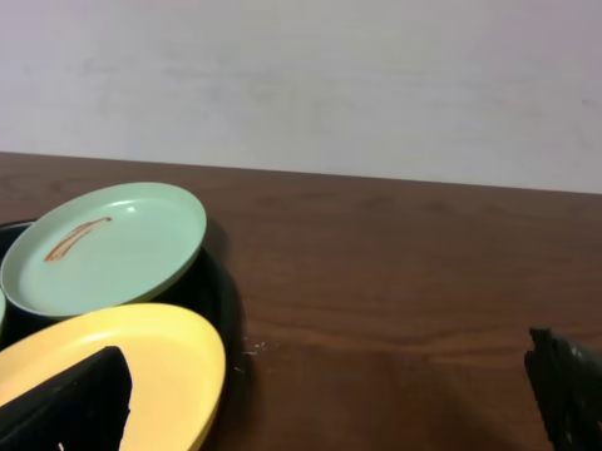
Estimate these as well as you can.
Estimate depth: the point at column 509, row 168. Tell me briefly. It's 57.9 cm away.
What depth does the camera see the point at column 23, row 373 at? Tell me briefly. 28.5 cm or so.
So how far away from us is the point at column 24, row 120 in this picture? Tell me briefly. 65.2 cm or so.
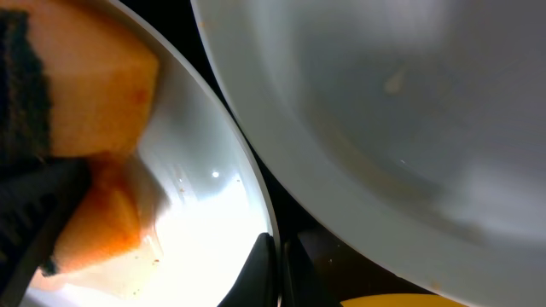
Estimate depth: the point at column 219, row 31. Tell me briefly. It's 7.8 cm away.
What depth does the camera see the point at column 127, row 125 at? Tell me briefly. 9.7 cm or so.
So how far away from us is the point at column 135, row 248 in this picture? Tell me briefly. 11.3 cm or so.
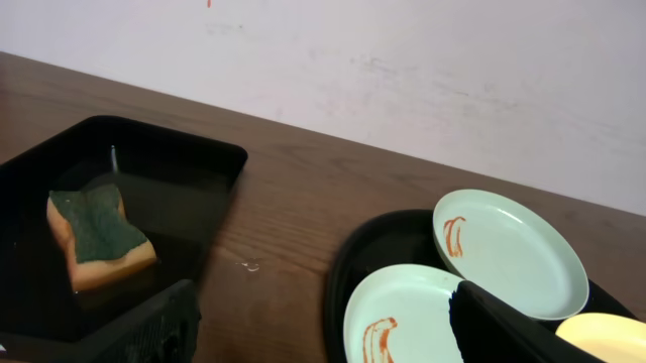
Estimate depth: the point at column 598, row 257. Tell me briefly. It's 49.6 cm away.
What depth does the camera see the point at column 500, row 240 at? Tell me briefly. 41.8 cm or so.
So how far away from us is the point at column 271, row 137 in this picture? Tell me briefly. 54.5 cm or so.
